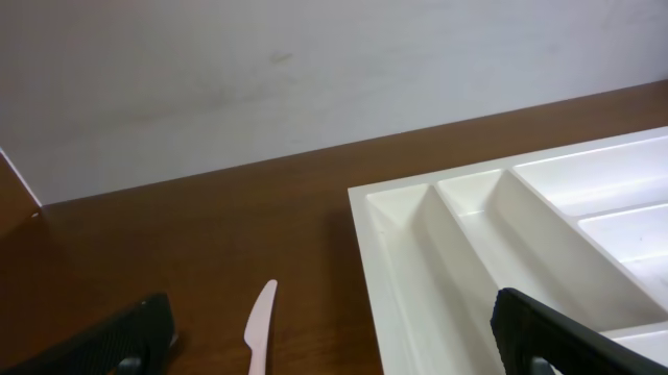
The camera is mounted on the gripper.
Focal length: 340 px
Input: the knife located at [256, 334] less than 20 inches from the end effector fingertips
Write 1 for yes and 0 for no.
Output: 1
